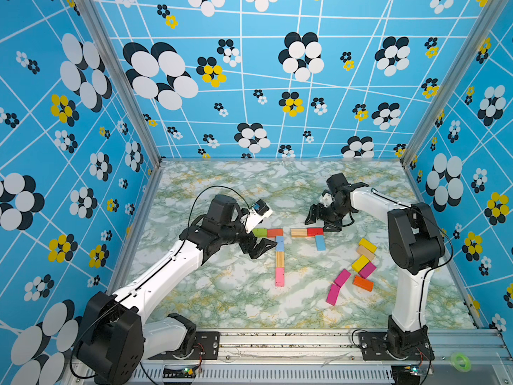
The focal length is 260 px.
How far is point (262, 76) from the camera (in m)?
0.966
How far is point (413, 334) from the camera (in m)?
0.637
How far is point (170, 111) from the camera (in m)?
1.067
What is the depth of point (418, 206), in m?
0.573
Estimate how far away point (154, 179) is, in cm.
120.7
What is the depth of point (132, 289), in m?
0.449
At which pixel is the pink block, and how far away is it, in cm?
(279, 272), 88.5 cm
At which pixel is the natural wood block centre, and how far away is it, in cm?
(296, 232), 98.1 cm
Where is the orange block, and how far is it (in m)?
(368, 285), 0.863 m
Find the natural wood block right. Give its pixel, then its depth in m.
(367, 253), 0.919 m
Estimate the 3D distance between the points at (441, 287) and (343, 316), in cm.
35.1
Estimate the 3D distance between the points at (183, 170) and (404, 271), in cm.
95.9
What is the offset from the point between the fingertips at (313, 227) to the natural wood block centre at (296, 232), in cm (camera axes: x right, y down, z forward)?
-6.6, 2.1, -0.2
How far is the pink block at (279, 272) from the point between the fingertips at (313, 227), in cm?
21.6
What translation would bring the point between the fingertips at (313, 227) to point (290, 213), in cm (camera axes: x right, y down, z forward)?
-8.0, -4.7, 6.0
